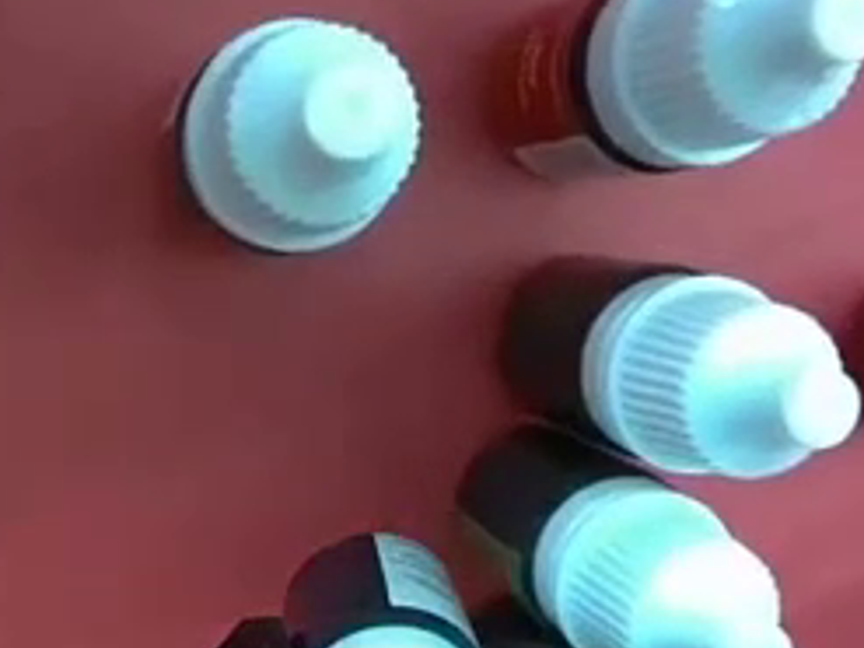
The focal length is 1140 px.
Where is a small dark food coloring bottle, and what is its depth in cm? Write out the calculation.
Location: (624, 562)
Edge pixels: (567, 637), (692, 500)
Span in pixels = sqrt((692 - 567)**2 + (637 - 500)**2) = 185 px
Real span ~ 1.7 cm
Distance from the camera = focal length * real span / span in pixels = 1140 * 1.7 / 185 = 10.5 cm
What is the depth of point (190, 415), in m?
0.13
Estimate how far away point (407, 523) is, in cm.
13.4
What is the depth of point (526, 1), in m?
0.12
